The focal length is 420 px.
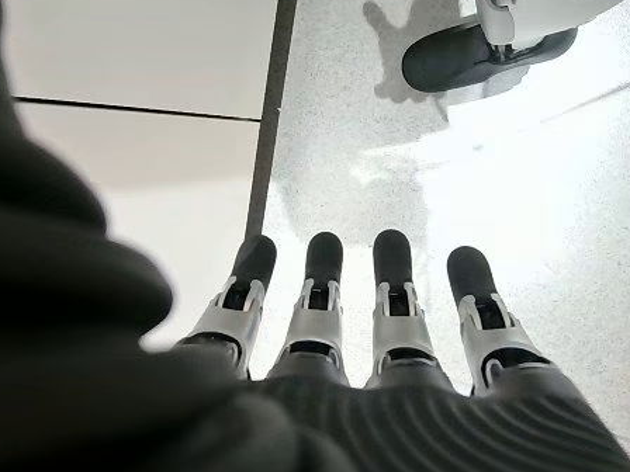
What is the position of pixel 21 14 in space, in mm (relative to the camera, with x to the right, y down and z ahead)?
(-162, -122, 237)

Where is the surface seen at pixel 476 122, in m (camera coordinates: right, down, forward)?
(0.199, -0.140, 0.519)

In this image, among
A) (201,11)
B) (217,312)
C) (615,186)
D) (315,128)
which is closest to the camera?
(217,312)

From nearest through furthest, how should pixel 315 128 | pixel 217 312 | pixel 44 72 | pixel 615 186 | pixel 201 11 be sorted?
pixel 217 312, pixel 44 72, pixel 201 11, pixel 615 186, pixel 315 128

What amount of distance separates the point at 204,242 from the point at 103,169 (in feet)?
0.535

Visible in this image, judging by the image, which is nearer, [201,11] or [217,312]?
[217,312]

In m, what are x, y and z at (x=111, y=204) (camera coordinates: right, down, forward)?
(-0.157, -0.024, 0.328)

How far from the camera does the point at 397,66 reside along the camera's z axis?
1.803 feet

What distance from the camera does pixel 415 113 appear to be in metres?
0.546

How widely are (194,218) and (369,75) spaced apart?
0.306 meters

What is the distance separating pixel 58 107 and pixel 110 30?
6.6 centimetres

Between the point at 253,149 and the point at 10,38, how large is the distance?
292mm

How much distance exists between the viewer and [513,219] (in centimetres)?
51.8

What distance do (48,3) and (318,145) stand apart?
384mm

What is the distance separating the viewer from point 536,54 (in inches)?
17.66

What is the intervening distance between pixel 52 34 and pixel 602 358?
63.8cm

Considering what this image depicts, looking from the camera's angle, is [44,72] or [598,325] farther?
[598,325]

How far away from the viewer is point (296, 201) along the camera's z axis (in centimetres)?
61.9

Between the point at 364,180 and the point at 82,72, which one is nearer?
the point at 82,72

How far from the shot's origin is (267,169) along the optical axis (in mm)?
560

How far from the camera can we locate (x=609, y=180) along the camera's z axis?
0.474 m

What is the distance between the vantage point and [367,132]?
57.4cm

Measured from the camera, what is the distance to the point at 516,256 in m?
0.524
